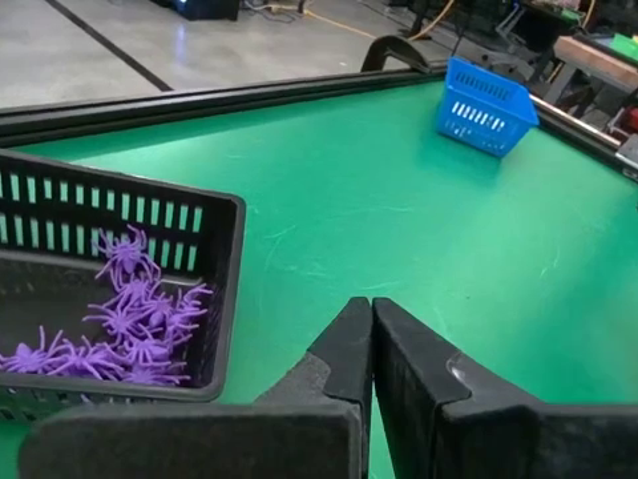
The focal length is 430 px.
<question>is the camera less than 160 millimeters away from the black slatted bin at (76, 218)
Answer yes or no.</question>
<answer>no</answer>
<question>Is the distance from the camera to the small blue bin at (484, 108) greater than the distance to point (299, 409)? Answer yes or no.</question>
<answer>yes</answer>
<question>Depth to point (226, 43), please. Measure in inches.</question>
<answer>124.9 inches</answer>
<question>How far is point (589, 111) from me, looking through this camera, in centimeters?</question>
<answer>274.9 centimeters</answer>
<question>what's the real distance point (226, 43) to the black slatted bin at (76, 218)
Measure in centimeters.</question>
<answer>333.4 centimeters</answer>
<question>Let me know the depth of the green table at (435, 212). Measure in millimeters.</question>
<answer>379 millimeters</answer>
